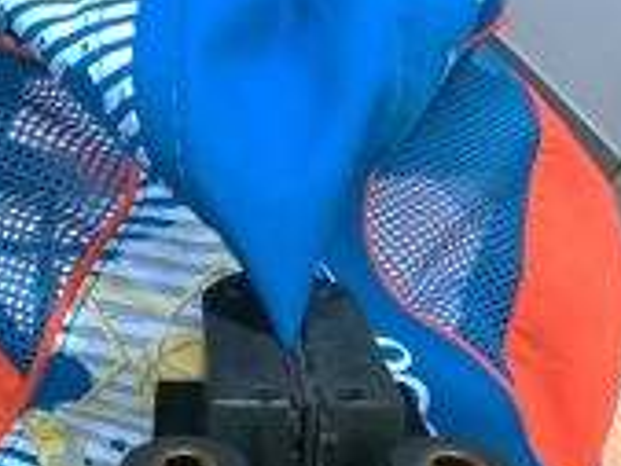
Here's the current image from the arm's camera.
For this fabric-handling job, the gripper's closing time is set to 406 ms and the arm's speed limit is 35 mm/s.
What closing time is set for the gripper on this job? The gripper's closing time is set to 406 ms.
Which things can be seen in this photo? A gripper holding the pointed end of some fabric, mesh panels, an orange-red piece of fabric, and a printed area with a basketball drawing are in view.
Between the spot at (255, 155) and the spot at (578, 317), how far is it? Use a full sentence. The spot at (578, 317) and the spot at (255, 155) sit about 6.9 centimeters from each other.
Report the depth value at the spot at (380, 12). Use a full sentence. The range from the camera to the spot at (380, 12) is 11.7 centimeters.
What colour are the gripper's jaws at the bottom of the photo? Black
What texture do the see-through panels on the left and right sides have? They have a mesh texture with many small holes.
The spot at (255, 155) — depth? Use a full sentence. Looking through the camera, the spot at (255, 155) is about 10.6 centimeters away.
